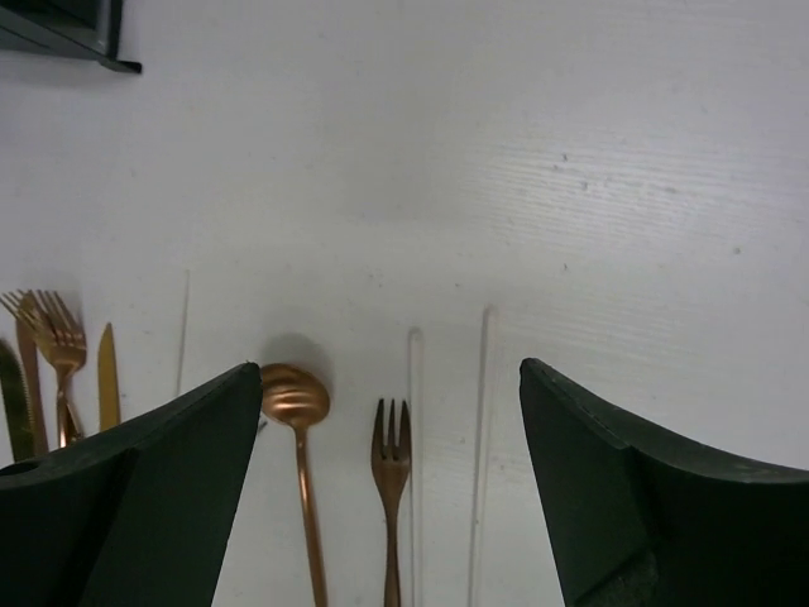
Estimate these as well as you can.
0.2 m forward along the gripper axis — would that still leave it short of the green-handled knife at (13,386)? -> No.
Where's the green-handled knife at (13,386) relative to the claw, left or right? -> Looks like left.
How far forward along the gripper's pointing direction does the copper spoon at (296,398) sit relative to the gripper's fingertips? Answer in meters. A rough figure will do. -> That'd be 0.07 m.
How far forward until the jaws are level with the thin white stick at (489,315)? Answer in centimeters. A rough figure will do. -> The thin white stick at (489,315): 10 cm.
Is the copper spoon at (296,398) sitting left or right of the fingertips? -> Left for the copper spoon at (296,398).
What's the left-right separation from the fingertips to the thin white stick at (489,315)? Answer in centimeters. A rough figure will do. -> Probably 5 cm to the right.
